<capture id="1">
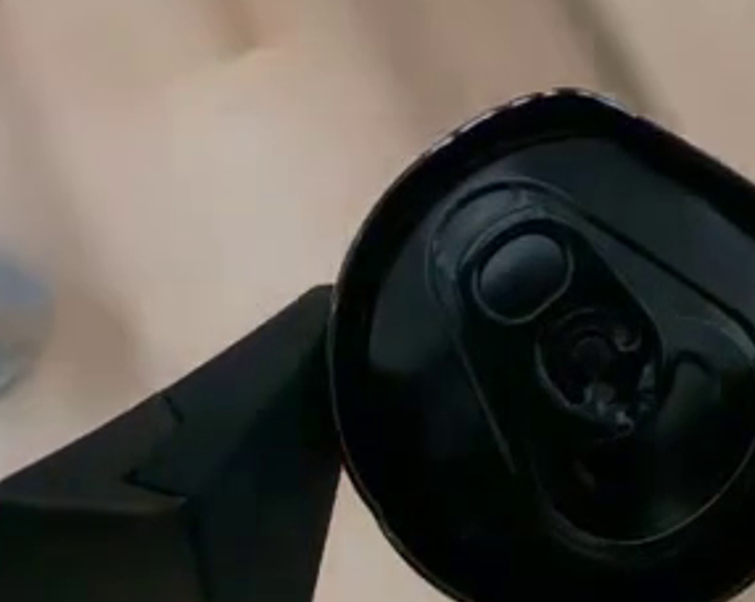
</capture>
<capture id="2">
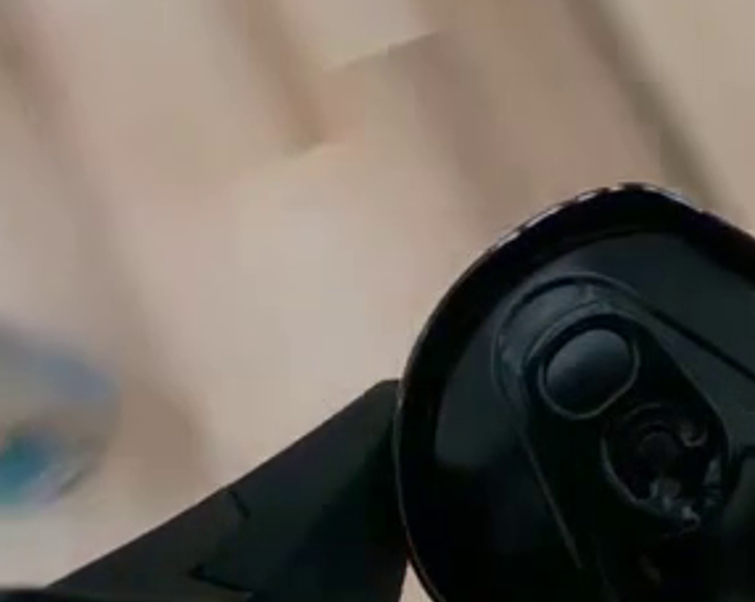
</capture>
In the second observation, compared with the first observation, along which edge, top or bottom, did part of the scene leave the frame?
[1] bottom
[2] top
[1] bottom
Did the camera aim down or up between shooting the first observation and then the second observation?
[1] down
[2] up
[2] up
